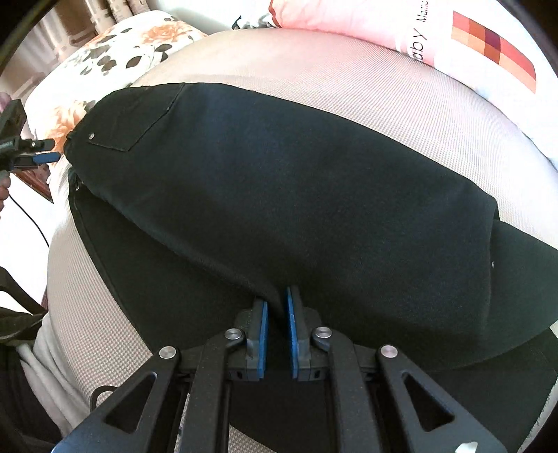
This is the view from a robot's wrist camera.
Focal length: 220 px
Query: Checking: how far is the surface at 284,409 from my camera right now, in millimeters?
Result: It's 90 mm away.
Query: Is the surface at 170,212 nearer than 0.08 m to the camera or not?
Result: No.
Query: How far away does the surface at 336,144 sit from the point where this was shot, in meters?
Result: Around 0.147 m.
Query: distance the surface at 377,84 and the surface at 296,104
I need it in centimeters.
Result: 12.5 cm or so.
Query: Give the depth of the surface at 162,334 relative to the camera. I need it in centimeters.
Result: 11.9 cm, roughly.
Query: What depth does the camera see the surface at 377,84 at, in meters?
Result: It's roughly 0.193 m from the lens.
